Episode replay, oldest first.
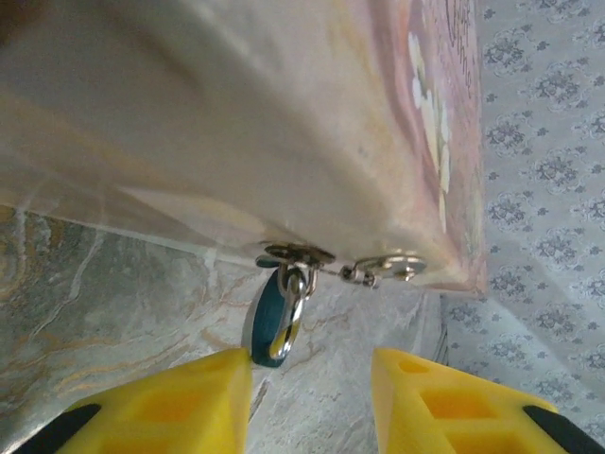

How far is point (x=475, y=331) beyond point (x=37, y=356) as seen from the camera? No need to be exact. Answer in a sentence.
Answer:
Along the viewing axis, point (x=475, y=331) lies beyond point (x=37, y=356) by 54 centimetres.
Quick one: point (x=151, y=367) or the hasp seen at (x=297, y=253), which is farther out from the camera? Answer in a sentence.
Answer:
As for the hasp seen at (x=297, y=253) and point (x=151, y=367), the farther away is point (x=151, y=367).
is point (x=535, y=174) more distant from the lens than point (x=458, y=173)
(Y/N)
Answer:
Y
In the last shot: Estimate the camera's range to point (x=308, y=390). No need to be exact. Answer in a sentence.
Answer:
Point (x=308, y=390) sits 20 centimetres from the camera.
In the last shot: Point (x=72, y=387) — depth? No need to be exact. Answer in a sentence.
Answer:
Judging by eye, point (x=72, y=387) is 9 centimetres from the camera.
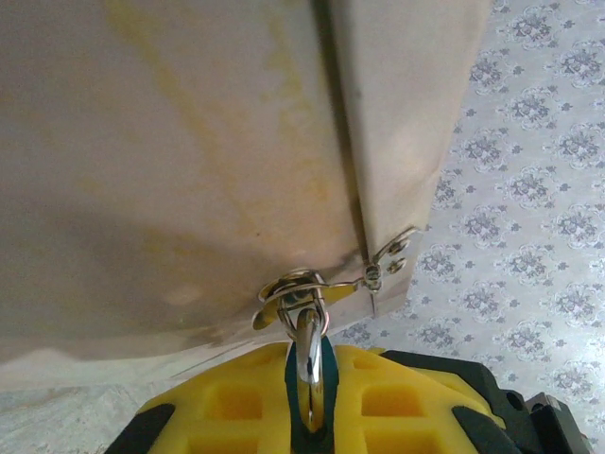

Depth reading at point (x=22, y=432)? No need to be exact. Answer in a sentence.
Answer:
Point (x=22, y=432) is at a depth of 15 centimetres.
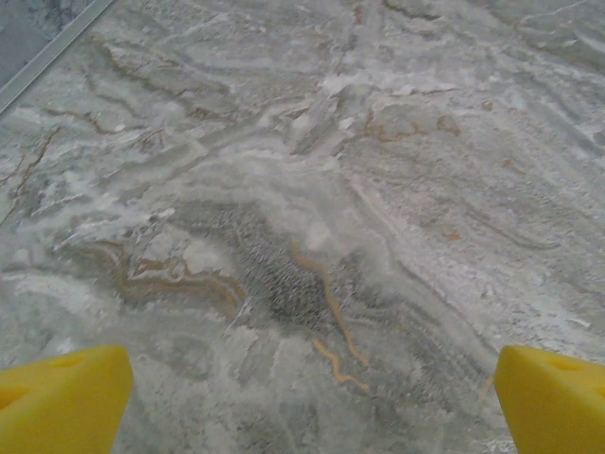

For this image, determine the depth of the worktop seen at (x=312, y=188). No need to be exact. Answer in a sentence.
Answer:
Seen from the camera, the worktop seen at (x=312, y=188) lies at a depth of 19 centimetres.
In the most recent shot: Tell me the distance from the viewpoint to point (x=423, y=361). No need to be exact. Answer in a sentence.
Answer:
The depth at point (x=423, y=361) is 15 centimetres.
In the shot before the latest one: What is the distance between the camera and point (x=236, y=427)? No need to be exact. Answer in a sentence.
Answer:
The range from the camera to point (x=236, y=427) is 6 centimetres.
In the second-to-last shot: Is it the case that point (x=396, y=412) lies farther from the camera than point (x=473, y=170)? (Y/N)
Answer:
N
